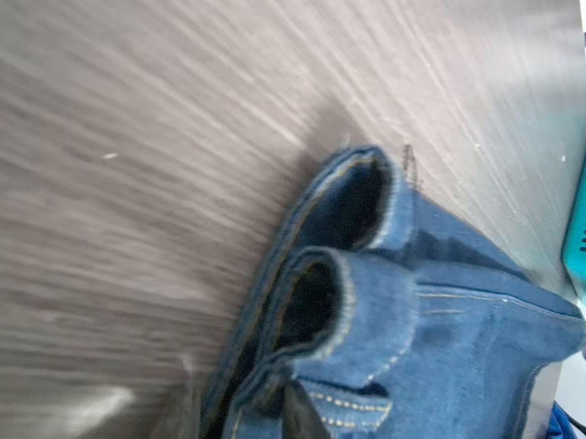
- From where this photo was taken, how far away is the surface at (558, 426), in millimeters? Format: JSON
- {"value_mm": 676}
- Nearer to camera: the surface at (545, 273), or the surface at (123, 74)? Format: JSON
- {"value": "surface at (123, 74)"}
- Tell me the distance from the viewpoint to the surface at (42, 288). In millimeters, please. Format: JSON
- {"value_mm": 61}
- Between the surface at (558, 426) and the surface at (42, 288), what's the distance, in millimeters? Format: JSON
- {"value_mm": 845}
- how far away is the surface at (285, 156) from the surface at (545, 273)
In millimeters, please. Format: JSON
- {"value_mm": 452}
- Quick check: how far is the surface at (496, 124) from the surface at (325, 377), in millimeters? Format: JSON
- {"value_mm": 218}
